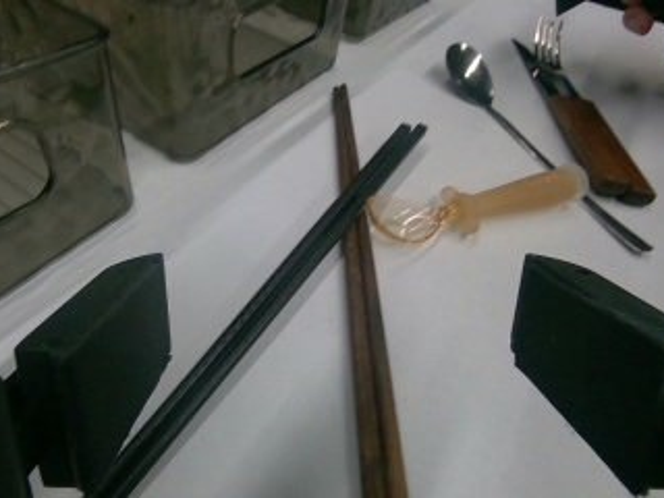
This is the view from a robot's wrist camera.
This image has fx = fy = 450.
point 648,434 z-depth ... 6.8 cm
nearest pick (point 100,160, point 405,268) ... point 100,160
point 98,237 observed depth ... 18.2 cm
